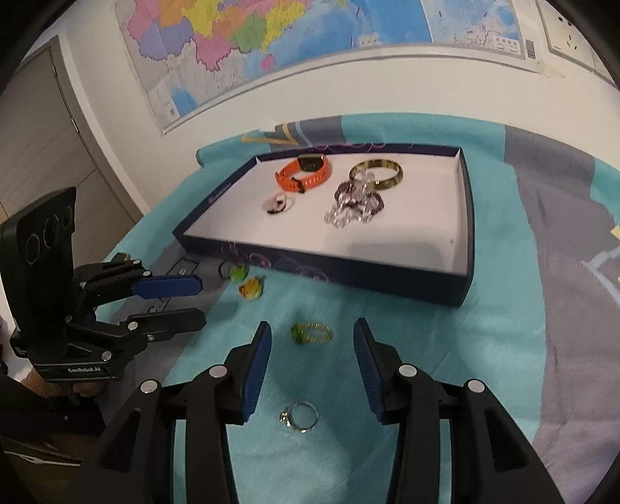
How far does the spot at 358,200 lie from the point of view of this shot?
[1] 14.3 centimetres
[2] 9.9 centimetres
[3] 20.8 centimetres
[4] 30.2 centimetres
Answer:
3
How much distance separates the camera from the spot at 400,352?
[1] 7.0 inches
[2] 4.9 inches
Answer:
2
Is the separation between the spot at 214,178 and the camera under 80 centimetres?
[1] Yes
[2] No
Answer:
1
